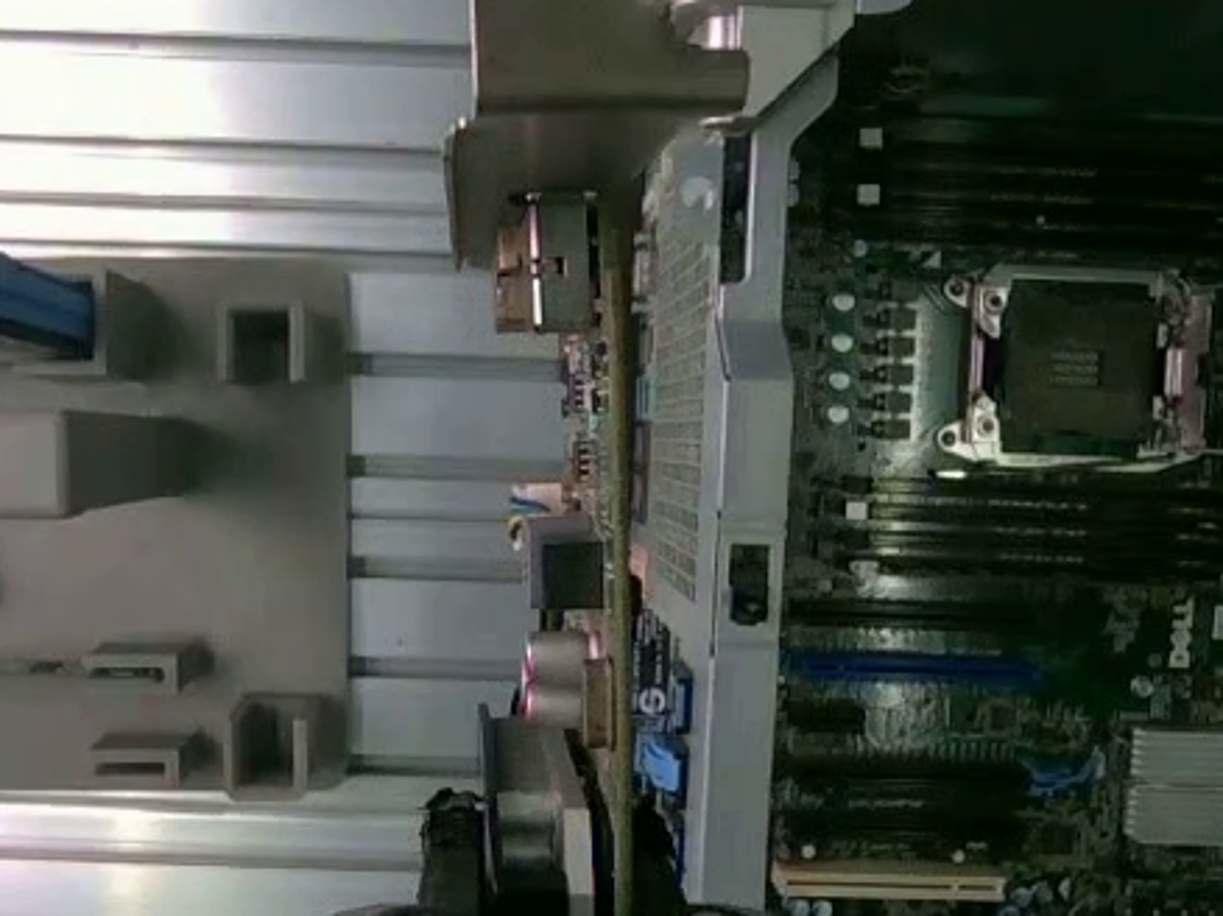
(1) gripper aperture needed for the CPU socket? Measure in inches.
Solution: roughly 3.4 in
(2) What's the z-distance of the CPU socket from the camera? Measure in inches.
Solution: roughly 16.1 in
